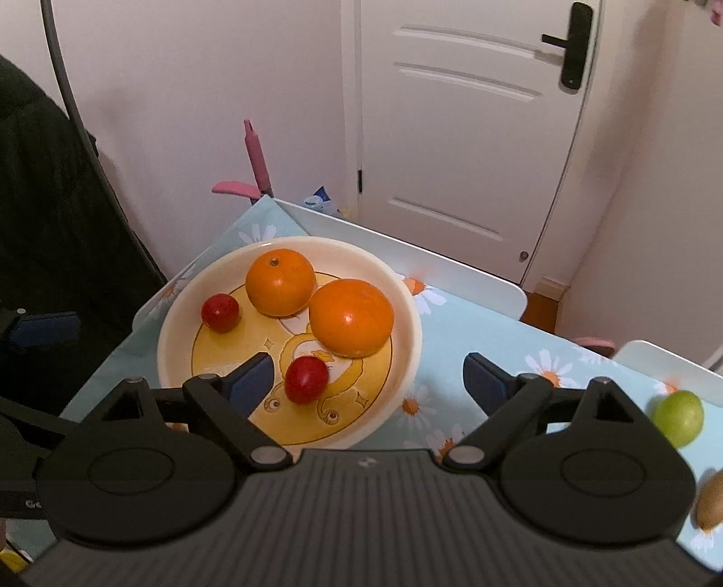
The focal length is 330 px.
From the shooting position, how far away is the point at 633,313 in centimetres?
53.8

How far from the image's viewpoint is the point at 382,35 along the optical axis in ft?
3.000

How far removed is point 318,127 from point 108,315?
3.031ft

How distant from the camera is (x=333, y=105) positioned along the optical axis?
1.113m

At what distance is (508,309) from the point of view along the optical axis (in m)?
0.276

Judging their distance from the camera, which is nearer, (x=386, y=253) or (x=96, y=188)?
(x=386, y=253)

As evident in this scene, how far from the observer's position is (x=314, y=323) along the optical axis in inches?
9.28

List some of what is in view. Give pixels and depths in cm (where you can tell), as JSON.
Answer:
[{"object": "white panelled door", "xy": [452, 136], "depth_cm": 105.9}, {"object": "pale blue daisy-print tablecloth", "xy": [452, 316], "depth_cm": 28.4}, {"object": "round green fruit", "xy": [679, 418]}, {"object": "small red tomato", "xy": [306, 379], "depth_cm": 21.2}, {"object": "plate", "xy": [409, 316], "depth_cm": 24.5}]

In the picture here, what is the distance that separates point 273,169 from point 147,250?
479mm

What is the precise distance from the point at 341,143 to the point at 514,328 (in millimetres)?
1164

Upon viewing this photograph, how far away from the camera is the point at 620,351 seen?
23.3cm

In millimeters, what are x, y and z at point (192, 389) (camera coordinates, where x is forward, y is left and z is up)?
(81, 47, -31)

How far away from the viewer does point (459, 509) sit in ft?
0.139

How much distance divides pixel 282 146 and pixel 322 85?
0.269 metres

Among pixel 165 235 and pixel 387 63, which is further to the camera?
pixel 387 63

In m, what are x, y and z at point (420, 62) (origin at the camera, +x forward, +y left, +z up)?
(0.929, -0.179, 0.704)

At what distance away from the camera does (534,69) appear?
0.761m

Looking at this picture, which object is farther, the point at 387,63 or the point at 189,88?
the point at 387,63
